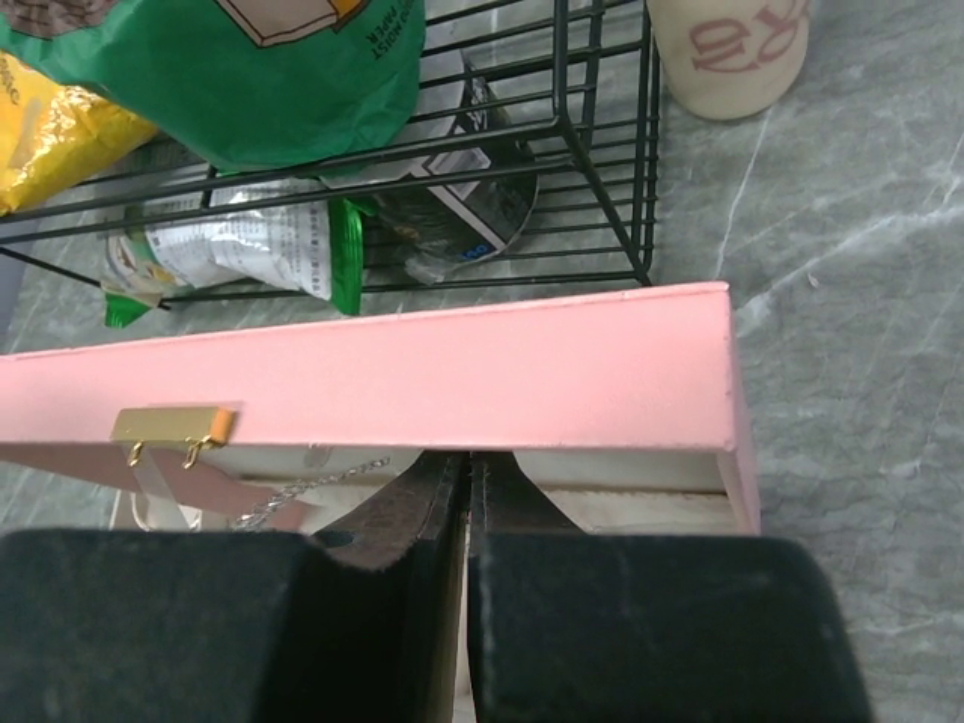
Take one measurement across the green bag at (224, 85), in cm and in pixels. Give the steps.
Actual size ~ 12.3 cm
Edges: (76, 85), (417, 85)
Size in pixels = 417 - 76 = 341 px
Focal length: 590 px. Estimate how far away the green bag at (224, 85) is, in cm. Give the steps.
Depth = focal length * actual size / size in pixels = 590 * 12.3 / 341 = 21.3 cm
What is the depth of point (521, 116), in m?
0.362
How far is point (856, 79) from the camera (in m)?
0.324
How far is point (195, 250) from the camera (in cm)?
37.0
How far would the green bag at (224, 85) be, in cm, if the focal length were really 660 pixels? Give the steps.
Depth = focal length * actual size / size in pixels = 660 * 12.3 / 341 = 23.8 cm
